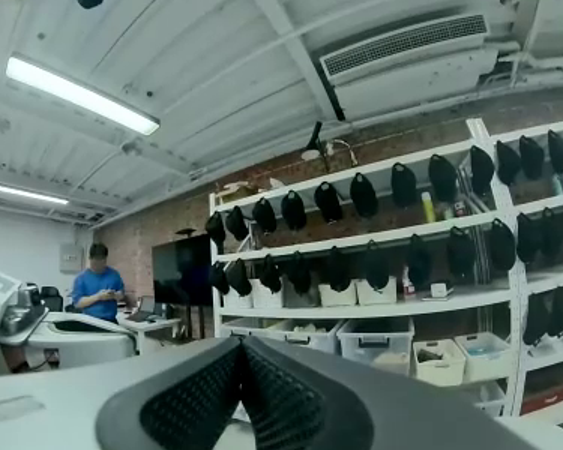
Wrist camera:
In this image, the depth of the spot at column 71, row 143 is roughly one hundred ninety-five centimetres.
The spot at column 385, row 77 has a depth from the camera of one hundred forty-eight centimetres.
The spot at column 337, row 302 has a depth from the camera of one hundred forty-five centimetres.
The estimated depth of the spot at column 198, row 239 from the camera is two hundred seventeen centimetres.
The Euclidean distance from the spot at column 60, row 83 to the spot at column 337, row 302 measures two hundred thirty centimetres.
